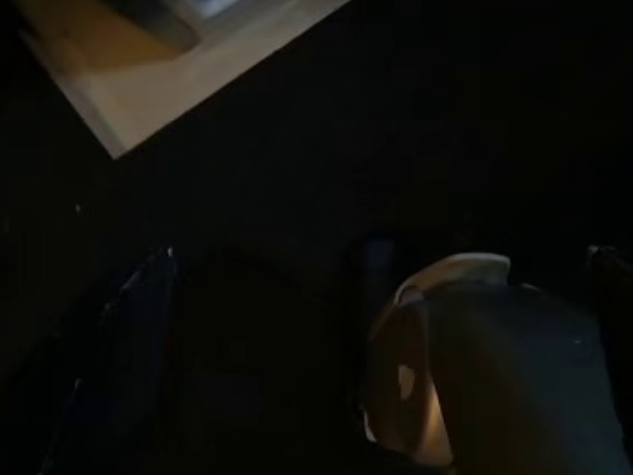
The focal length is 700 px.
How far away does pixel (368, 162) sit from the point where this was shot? 65.7cm
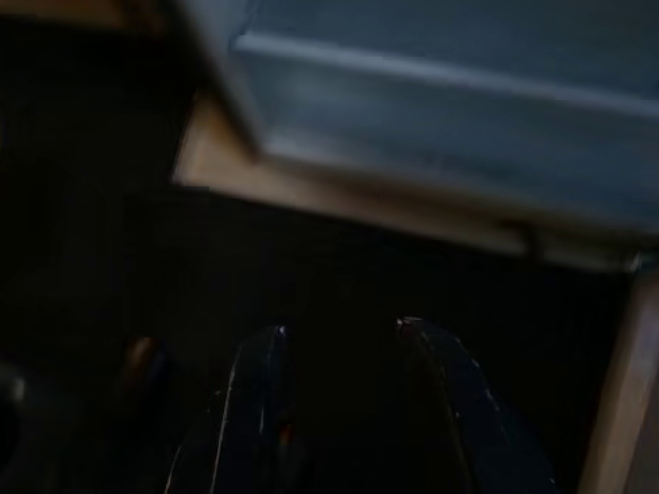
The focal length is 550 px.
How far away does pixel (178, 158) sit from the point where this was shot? 76.6cm
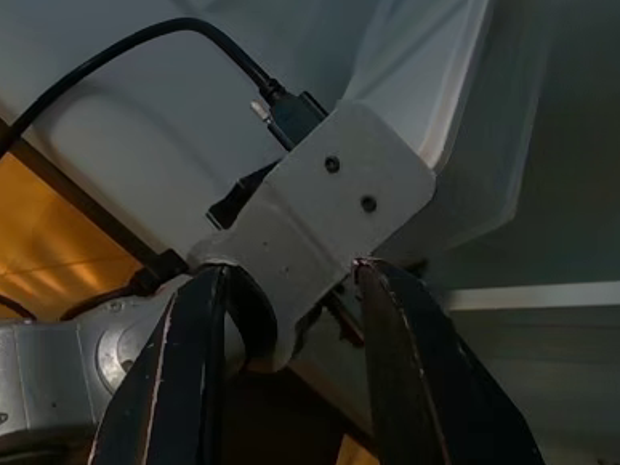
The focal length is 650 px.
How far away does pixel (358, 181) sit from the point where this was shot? 21.5cm
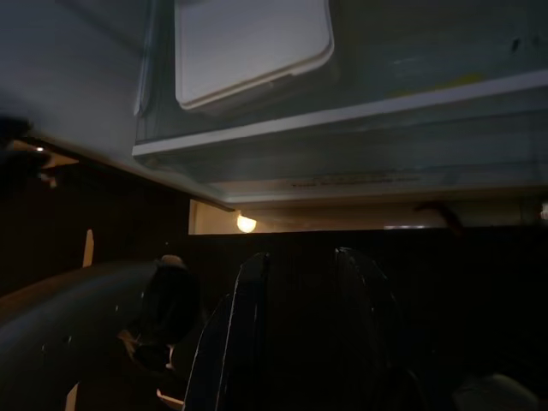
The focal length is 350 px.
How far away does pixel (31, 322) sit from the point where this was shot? 25.5cm
